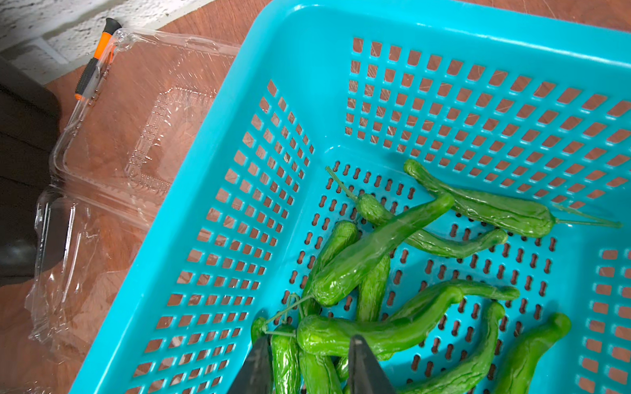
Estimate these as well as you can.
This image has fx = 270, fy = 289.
Q1. What distance separates the spot at pixel column 448, row 139 from the camera (meters)? Format: JSON
A1. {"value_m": 0.170}

Q2. Distance from camera: which is greater, the spot at pixel column 78, row 47 or the spot at pixel column 583, row 47? Format: JSON
A2. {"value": "spot at pixel column 78, row 47"}

Q3. Judging by depth only, is the spot at pixel column 350, row 217 nearer to the viewer than the spot at pixel column 193, row 232? Format: JSON
A3. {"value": false}

Q4. I'm checking: the spot at pixel column 54, row 342 further than 0.1m from the camera? Format: JSON
A4. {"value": true}

Q5. I want to know how far the spot at pixel column 281, row 334 is from the camera. Report lengths in meters. Format: JSON
A5. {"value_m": 0.175}

Q6. If I drew a straight line from the spot at pixel column 448, row 139 to the spot at pixel column 54, row 342, how long would it be (meters)? Format: JSON
A6. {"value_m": 0.337}

